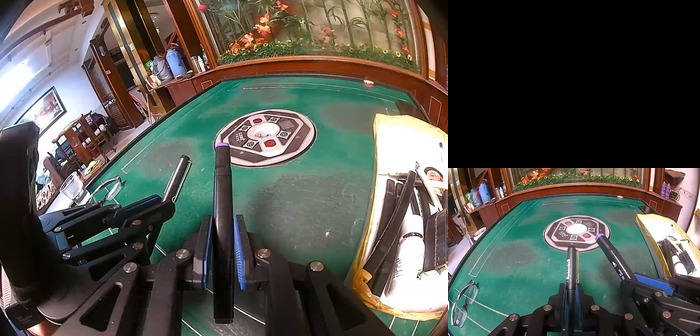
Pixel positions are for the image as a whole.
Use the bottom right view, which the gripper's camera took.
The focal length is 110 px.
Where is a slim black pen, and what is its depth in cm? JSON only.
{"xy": [571, 266], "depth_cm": 13.0}
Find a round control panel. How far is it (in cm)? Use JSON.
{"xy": [577, 234], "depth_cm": 30.0}
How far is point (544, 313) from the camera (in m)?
0.072
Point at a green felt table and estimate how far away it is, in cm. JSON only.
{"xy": [517, 263], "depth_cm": 24.4}
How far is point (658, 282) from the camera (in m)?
0.089
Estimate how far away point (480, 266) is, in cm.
24.6
